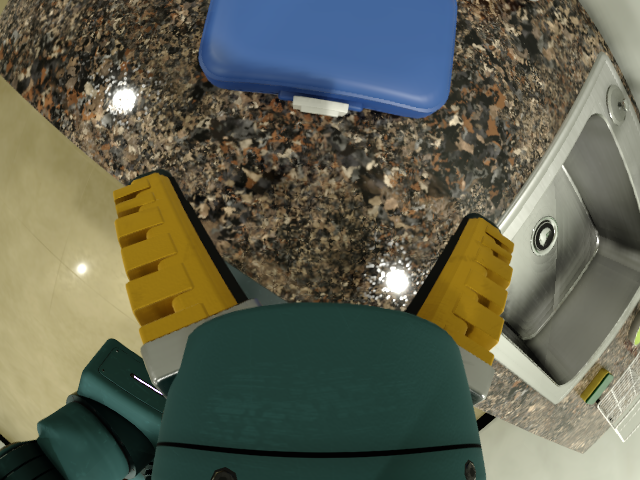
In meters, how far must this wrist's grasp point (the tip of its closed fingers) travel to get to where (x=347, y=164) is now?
0.191

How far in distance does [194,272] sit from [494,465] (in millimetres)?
2391

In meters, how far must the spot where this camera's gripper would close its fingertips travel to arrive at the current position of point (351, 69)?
0.146

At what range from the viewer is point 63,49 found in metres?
0.219

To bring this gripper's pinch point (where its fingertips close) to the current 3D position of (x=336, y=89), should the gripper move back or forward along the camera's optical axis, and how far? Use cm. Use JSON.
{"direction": "forward", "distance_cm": 9.0}

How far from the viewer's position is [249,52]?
0.190m

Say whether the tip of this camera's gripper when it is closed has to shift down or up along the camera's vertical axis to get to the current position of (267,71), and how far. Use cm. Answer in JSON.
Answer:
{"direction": "up", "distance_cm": 11.6}

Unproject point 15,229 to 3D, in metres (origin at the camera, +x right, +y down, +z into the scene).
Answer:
(-1.788, -0.062, 1.122)

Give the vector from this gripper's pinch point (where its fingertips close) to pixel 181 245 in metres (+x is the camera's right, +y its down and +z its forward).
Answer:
(-0.036, 0.010, -0.045)

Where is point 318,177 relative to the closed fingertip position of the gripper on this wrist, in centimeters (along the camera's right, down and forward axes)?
(-0.2, -5.4, 17.8)

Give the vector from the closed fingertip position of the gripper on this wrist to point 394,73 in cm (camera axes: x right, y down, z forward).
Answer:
(5.7, -11.9, 8.4)

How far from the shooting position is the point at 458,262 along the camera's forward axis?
0.087m

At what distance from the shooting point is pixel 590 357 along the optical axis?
447 mm

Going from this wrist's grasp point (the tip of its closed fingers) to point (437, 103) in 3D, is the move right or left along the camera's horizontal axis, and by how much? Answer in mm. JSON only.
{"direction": "right", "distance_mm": 94}

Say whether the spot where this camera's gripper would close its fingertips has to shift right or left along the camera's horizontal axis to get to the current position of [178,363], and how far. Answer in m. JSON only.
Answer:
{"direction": "left", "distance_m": 0.027}

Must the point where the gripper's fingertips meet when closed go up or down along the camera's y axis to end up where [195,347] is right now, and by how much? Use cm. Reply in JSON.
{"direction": "down", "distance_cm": 2.7}

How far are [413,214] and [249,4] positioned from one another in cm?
25.7

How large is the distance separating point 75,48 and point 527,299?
0.924 meters

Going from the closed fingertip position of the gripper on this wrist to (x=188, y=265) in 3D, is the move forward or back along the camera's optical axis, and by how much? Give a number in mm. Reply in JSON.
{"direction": "back", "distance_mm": 49}

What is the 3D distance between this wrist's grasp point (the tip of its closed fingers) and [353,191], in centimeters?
19.3
